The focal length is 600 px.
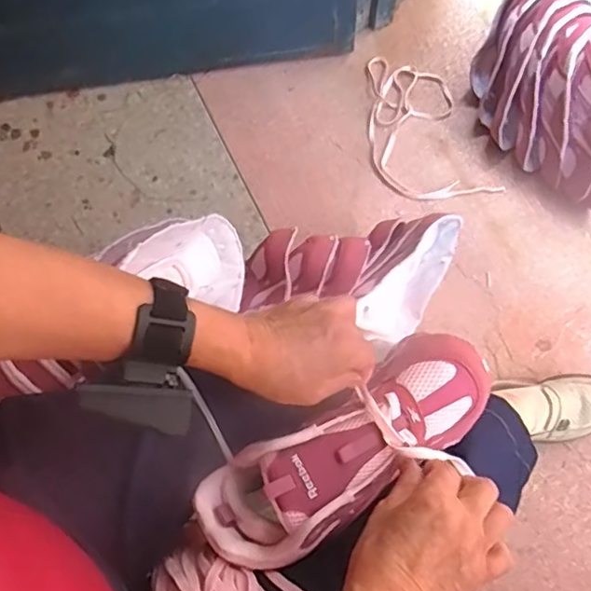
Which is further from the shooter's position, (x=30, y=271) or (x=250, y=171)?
(x=250, y=171)

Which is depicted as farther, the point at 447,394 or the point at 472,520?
the point at 447,394

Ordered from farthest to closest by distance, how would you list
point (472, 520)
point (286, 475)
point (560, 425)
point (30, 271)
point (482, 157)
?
point (482, 157) > point (560, 425) > point (286, 475) > point (472, 520) > point (30, 271)

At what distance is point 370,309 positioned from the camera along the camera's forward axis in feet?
2.787

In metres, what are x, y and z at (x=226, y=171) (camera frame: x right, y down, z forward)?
(-0.114, -0.208, 1.013)

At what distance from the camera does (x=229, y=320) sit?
1.278 ft

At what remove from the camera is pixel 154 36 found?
95.8 cm

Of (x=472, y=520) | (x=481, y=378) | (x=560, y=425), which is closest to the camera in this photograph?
(x=472, y=520)

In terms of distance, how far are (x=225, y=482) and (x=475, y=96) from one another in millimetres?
846

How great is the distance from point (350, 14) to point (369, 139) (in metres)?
0.201

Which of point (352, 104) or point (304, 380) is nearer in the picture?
point (304, 380)

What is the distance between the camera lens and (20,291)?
1.027 ft

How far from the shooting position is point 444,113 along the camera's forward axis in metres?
1.052

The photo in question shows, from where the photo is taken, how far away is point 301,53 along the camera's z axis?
104.8 cm

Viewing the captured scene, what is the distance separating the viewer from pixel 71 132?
104.8cm

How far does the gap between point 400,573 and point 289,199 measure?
70.4 centimetres

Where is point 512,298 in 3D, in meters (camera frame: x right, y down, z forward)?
(0.346, 0.005, 0.962)

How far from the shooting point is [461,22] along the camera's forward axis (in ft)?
3.693

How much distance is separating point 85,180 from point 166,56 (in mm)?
245

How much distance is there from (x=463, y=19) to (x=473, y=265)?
1.625ft

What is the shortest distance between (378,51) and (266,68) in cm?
20.8

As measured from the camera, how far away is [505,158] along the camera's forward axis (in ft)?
3.413

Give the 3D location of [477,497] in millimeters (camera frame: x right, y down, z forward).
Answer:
(123, 136, 406)
